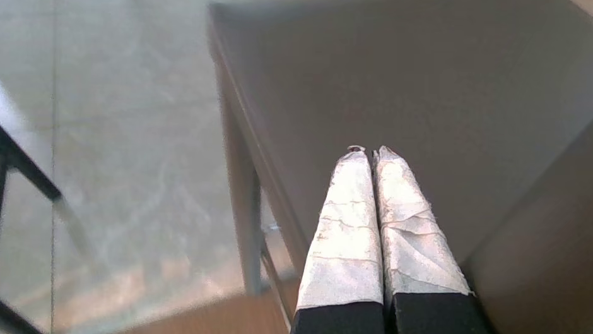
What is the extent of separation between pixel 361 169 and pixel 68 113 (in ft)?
3.976

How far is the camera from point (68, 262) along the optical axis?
0.850 metres

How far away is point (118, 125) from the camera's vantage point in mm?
1129

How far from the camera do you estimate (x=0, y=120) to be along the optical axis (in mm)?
1125

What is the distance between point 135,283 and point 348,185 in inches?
32.08

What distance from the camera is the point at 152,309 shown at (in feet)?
2.589

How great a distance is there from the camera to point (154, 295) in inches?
31.76

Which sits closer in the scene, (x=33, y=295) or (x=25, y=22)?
(x=33, y=295)

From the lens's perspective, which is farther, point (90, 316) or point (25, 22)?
point (25, 22)

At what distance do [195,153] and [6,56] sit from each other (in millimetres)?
712

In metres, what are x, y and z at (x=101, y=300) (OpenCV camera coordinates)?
(-0.367, 0.254, 0.798)

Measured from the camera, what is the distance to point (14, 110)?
1.152 m

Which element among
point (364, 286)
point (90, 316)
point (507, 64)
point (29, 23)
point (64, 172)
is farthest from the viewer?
point (29, 23)

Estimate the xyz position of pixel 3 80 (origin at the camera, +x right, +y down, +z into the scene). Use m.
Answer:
(-0.816, -0.241, 1.231)

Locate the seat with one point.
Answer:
[433,79]

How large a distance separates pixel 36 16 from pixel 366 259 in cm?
172.2

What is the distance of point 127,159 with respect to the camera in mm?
1049

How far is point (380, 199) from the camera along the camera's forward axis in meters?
0.107
